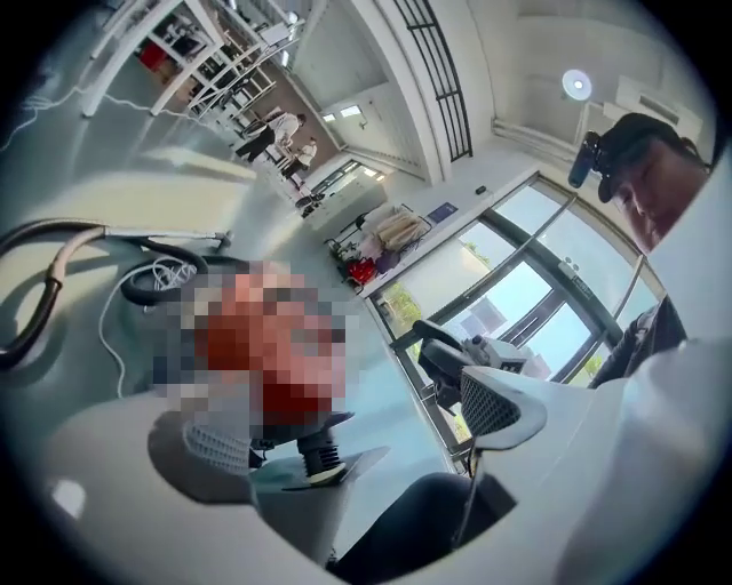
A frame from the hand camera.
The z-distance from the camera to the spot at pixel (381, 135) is 333 cm.
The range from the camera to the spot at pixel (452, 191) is 260 cm.
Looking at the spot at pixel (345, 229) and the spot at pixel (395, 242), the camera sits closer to the spot at pixel (395, 242).
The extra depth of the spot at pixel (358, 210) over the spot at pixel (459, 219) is 79 cm.
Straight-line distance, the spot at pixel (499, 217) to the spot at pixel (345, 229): 267 cm.
